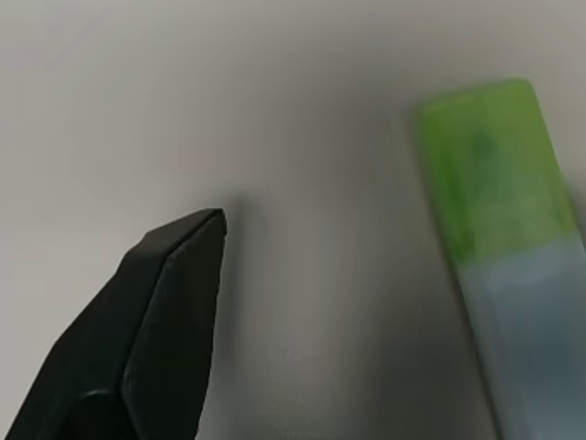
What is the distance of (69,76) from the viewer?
0.520ft

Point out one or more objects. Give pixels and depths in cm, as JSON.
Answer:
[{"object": "white stick", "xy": [523, 267], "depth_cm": 13.4}]

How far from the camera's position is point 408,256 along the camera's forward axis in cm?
14.5

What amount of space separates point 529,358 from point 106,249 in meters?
0.09

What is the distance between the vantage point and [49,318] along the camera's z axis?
0.495 feet

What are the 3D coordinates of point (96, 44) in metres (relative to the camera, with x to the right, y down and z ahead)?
(-0.045, -0.041, 0.159)

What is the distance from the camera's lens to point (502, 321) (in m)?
0.13

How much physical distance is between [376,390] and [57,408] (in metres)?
0.08

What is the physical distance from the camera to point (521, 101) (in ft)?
0.45

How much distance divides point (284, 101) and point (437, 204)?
42 millimetres

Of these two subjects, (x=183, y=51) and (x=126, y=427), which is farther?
(x=183, y=51)

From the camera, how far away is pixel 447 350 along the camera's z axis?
141mm

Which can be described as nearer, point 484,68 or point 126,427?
point 126,427

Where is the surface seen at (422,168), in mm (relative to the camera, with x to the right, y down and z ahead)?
(29, -12, 147)

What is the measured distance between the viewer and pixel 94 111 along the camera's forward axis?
15.7 centimetres

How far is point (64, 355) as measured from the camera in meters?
0.08

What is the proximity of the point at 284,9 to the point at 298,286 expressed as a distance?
65 mm
